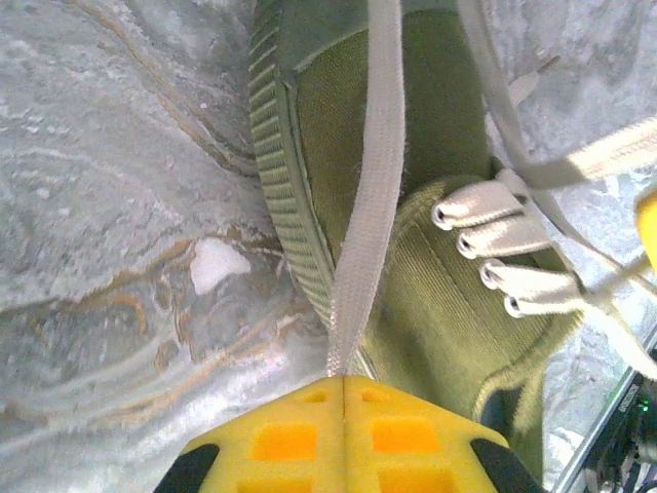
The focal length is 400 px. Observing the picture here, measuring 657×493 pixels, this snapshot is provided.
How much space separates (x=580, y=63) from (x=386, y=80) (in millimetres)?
279

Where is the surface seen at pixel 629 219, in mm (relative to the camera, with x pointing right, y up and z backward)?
(287, 27, -386)

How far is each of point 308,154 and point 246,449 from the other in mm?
80

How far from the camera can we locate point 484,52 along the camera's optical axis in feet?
0.735

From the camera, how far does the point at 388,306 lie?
5.03 inches

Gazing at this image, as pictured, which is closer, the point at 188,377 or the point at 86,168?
the point at 86,168

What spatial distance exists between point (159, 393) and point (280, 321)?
49 millimetres

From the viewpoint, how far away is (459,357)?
12.5cm

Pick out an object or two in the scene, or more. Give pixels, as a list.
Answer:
- flat white lace [370, 185]

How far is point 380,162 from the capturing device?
9.6 centimetres

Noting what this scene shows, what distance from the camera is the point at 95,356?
0.120 meters

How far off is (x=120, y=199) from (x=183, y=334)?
4.8cm

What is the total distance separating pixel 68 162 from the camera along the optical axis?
0.112 m

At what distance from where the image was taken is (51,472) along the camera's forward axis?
0.115 m

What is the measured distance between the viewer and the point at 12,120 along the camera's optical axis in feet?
0.343

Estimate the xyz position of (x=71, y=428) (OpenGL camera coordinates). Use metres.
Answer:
(-0.077, -0.054, -0.118)

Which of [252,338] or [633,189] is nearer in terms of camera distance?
[252,338]
